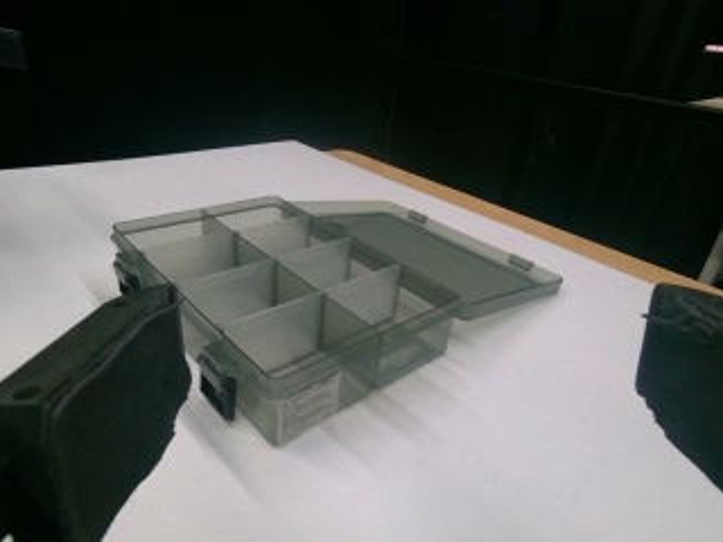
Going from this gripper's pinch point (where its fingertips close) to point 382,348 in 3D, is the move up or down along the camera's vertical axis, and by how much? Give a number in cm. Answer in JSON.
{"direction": "down", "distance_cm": 2.9}

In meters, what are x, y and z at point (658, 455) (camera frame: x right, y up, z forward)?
(0.149, -0.093, 0.244)

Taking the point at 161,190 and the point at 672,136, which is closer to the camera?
the point at 161,190

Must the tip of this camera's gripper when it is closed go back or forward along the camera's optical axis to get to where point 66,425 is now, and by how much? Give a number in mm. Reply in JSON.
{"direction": "back", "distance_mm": 59}

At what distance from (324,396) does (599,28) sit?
165.4 cm

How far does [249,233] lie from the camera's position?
0.340 metres

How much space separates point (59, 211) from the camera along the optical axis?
43.0cm

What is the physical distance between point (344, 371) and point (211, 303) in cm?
9.8

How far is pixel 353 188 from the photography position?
56.4cm

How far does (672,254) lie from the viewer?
1724mm

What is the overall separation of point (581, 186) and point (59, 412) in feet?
6.858

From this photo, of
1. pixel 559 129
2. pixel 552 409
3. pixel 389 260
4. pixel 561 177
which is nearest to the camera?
pixel 552 409

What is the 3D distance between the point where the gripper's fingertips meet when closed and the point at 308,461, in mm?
134

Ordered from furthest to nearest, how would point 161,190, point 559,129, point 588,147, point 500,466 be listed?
1. point 588,147
2. point 559,129
3. point 161,190
4. point 500,466

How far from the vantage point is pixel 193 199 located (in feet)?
1.601

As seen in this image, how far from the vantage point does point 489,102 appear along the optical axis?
1.467 meters

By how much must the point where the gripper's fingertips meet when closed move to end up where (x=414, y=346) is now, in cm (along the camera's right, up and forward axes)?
(1.9, -3.3, 15.5)

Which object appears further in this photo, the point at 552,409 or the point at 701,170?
the point at 701,170

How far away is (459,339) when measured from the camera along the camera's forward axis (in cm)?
31.4

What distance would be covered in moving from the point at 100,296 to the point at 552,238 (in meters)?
0.430

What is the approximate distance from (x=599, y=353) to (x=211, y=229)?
280mm

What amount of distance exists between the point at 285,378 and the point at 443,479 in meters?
0.085

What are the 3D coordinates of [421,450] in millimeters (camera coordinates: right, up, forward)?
(28, -85, 230)

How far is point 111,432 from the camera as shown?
61mm

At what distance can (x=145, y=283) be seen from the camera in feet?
0.948

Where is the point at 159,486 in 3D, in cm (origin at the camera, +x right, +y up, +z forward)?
(-8.2, -8.8, 19.8)
